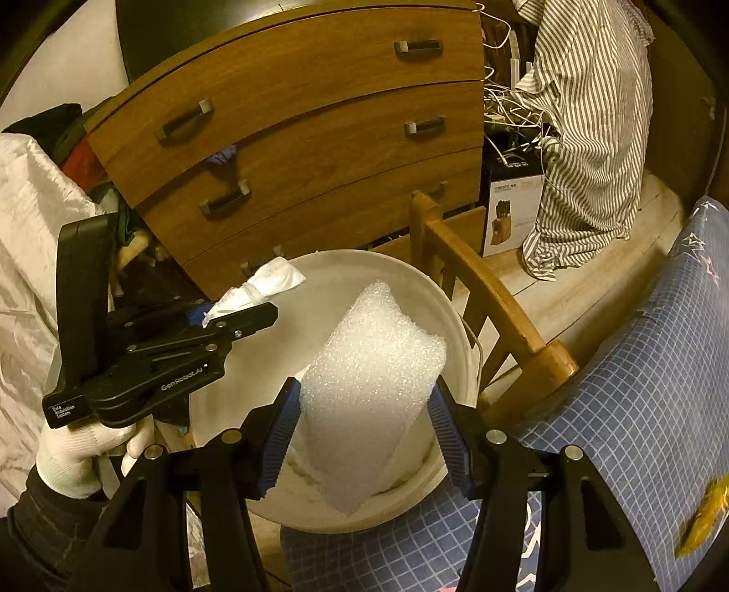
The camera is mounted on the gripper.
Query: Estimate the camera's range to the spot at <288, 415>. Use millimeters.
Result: 94 millimeters
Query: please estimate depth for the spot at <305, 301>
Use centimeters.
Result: 31 centimeters
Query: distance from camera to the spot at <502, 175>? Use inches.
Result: 26 inches
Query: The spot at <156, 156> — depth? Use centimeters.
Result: 32 centimeters
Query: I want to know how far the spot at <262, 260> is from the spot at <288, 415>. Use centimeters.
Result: 57 centimeters
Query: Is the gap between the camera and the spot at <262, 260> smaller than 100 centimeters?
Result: yes
